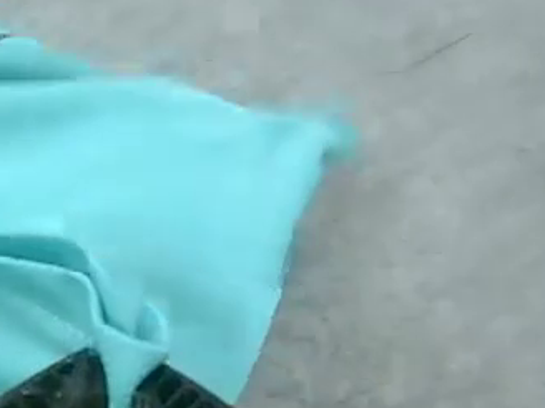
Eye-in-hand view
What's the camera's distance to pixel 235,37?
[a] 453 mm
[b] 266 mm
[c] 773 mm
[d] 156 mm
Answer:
b
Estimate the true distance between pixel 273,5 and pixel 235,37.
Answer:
18 mm
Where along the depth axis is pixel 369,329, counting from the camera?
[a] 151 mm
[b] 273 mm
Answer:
b
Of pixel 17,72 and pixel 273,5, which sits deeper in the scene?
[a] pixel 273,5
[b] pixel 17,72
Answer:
a
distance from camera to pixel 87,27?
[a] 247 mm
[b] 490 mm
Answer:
a
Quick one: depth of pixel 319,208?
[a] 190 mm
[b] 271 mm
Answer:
b
